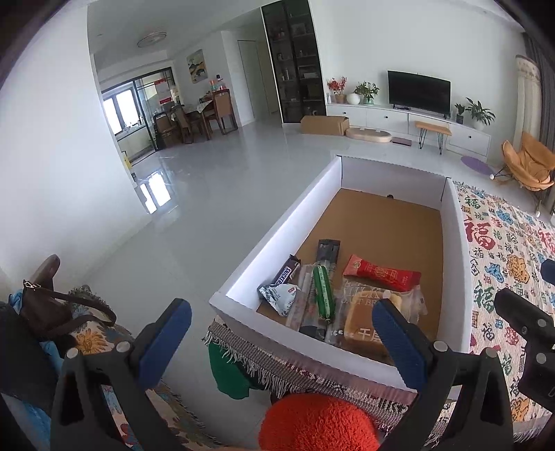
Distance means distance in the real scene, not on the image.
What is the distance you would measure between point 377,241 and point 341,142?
7.672 feet

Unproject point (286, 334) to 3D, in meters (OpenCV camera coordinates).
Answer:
(0.006, 0.094, 0.196)

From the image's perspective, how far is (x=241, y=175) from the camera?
2.044m

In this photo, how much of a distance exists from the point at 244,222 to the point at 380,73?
2.673m

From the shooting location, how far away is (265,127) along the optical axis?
340.7 centimetres

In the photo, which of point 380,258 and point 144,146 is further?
point 144,146

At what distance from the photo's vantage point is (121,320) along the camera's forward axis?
0.961m

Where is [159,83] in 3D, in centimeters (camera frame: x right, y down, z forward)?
(-285.1, -368.4, 345.2)

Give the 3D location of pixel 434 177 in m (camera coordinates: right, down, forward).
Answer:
(0.367, -0.147, 0.397)

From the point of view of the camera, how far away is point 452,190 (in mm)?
333

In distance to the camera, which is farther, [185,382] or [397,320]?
[185,382]

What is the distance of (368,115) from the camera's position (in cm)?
238.6

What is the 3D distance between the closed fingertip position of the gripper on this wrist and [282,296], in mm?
174

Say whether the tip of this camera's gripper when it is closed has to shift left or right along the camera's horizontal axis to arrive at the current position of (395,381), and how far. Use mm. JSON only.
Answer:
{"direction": "right", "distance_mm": 102}

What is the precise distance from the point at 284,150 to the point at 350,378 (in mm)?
2489

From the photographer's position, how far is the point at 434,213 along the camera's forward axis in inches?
16.72

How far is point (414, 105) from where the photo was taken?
201.2 cm

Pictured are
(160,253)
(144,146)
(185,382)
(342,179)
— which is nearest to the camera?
(342,179)

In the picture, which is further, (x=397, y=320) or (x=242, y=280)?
(x=242, y=280)

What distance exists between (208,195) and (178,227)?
453mm

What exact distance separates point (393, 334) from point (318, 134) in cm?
300.7

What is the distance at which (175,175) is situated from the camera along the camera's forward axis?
2.469 meters

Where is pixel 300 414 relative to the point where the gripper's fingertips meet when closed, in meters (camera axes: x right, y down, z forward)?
(0.023, 0.160, 0.048)

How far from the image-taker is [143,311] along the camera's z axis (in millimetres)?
1007

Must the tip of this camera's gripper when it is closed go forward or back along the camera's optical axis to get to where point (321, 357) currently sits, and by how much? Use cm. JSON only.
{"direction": "forward", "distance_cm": 4.2}

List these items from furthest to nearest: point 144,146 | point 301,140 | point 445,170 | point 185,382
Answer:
point 144,146
point 301,140
point 445,170
point 185,382

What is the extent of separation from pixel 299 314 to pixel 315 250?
0.459 ft
